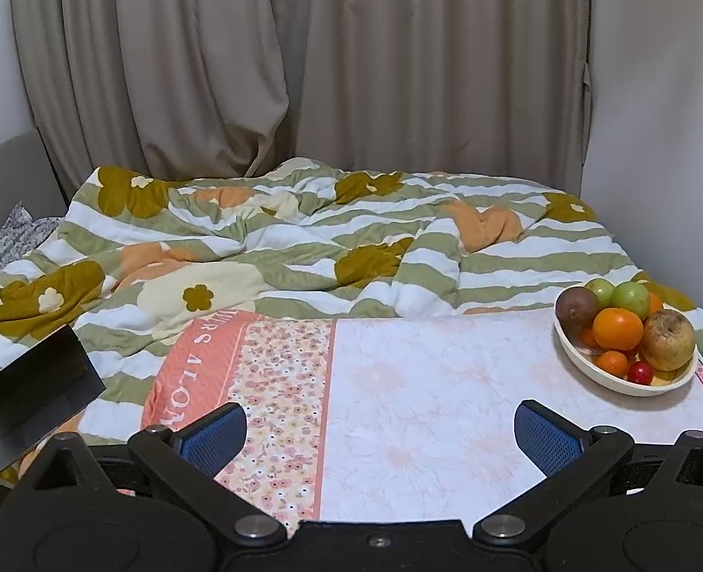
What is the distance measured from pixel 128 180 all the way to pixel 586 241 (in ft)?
4.276

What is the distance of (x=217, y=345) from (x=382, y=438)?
0.742 feet

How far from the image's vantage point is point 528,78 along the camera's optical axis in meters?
1.328

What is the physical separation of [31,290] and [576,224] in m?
1.476

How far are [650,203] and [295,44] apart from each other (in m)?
1.253

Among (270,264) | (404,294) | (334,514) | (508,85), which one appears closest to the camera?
(334,514)

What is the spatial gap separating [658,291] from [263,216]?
37.88 inches

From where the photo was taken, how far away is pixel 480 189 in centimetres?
130.4

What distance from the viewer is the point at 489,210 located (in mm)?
1124

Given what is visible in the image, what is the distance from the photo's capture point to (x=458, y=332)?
0.484 metres

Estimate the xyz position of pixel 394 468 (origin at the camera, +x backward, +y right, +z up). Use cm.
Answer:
(-34.0, 3.6, -15.9)

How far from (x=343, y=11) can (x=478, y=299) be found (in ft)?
3.582

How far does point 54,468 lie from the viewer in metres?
0.075

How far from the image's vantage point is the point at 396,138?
1.506m

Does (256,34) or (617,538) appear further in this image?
(256,34)

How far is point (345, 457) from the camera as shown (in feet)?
1.158

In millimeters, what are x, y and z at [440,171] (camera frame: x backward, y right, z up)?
(-1444, 312, 414)

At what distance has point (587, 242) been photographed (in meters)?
0.981

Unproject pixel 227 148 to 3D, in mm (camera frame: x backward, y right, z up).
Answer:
(-1422, -455, 501)

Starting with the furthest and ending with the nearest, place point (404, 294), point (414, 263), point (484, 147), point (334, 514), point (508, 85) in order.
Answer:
point (484, 147) → point (508, 85) → point (414, 263) → point (404, 294) → point (334, 514)

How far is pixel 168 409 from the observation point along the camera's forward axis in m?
0.394

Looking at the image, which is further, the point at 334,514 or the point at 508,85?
the point at 508,85
